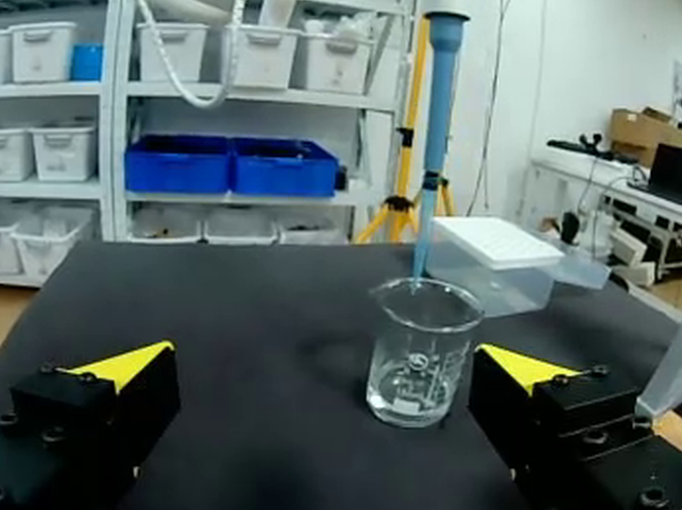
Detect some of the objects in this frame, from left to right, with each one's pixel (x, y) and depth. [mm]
white storage bin: [42, 52], 1251 mm
white storage bin: [44, 241], 1422 mm
white storage bin: [64, 152], 1461 mm
blue plastic bin: [156, 164], 1485 mm
white storage bin: [168, 225], 1830 mm
white storage bin: [184, 44], 1457 mm
white storage bin: [223, 225], 1896 mm
white storage bin: [267, 56], 1451 mm
blue plastic bin: [282, 168], 1588 mm
yellow tripod: [397, 213], 1726 mm
clear glass beaker: [420, 359], 216 mm

